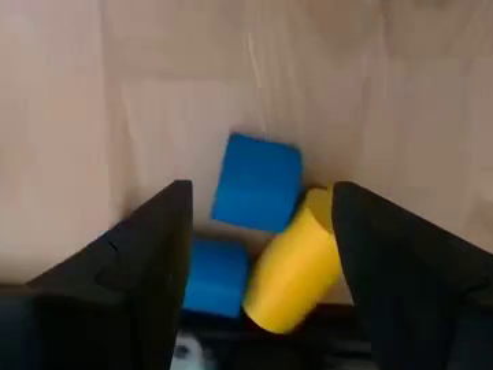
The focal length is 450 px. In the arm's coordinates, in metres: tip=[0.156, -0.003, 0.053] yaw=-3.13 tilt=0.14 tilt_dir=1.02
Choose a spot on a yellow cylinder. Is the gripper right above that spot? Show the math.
Yellow cylinder: pixel (296, 273)
Where the gripper would land: (261, 99)
Gap right in the picture ~ 0.016 m
Gap up in the picture ~ -0.065 m
Picture right, in the arm's axes = (cos(yaw), sin(yaw)) = (cos(-3.13), sin(-3.13)) = (-1.000, -0.012)
Picture up, in the arm's axes = (-sin(yaw), cos(yaw)) = (0.012, -1.000)
Move = gap right * picture right + gap up * picture up = 0.016 * (-1.000, -0.012) + (-0.065) * (0.012, -1.000) = (-0.017, 0.065) m
Target = tip + move = (0.156, -0.003) + (-0.017, 0.065) = (0.139, 0.062) m
Length of the move = sqrt((-0.017)**2 + 0.065**2) = 0.067 m
Lined up (within 0.02 m)? 0.067 >= 0.02, so no
